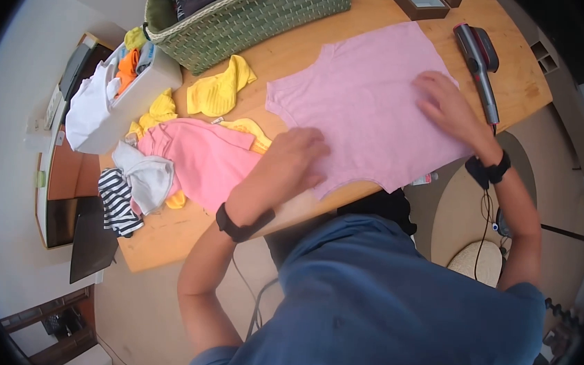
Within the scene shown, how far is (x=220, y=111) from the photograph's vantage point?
0.392 metres

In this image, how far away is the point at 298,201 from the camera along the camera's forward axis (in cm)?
39.2

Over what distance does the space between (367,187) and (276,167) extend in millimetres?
179

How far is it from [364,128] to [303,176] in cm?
15.4

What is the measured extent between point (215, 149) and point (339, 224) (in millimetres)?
324

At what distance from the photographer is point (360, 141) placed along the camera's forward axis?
363 mm

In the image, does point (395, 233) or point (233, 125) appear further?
point (395, 233)

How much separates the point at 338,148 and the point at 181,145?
0.306 m

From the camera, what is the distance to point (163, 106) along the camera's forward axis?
0.417 metres

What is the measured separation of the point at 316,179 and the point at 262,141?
0.129 meters

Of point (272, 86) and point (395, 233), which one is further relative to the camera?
point (395, 233)

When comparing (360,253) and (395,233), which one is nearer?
(360,253)

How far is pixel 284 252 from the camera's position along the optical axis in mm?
553

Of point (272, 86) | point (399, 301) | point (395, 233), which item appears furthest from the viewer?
point (395, 233)

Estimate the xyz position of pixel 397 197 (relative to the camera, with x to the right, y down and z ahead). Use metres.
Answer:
(0.318, 0.043, 0.587)

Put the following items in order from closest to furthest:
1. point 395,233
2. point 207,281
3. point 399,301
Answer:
point 399,301, point 207,281, point 395,233

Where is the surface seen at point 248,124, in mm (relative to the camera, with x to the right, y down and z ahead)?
(-82, -110, 389)

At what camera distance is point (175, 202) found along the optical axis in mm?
418

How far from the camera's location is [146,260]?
46.5cm

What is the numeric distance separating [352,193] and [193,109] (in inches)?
14.40

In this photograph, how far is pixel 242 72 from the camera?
38.0cm

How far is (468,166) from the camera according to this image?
0.306 metres

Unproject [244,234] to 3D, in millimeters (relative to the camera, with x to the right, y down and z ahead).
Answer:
(-75, 81, 320)
